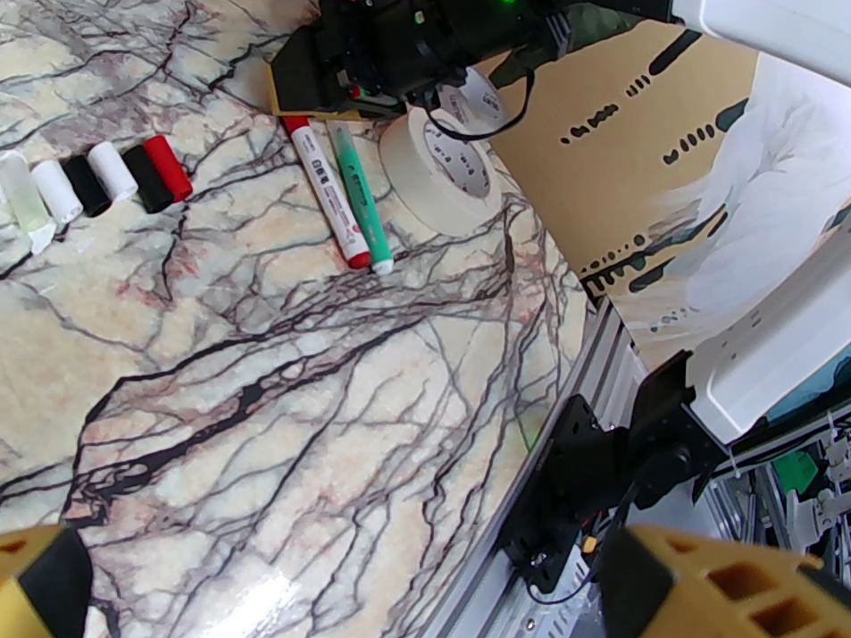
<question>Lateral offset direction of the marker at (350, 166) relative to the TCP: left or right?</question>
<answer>Right</answer>
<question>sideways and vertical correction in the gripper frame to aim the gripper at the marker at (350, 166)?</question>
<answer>Right: 22 mm, down: 45 mm</answer>
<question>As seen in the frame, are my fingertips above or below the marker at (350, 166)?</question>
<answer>Below</answer>
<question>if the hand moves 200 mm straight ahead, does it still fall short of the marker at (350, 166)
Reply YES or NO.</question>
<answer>YES</answer>
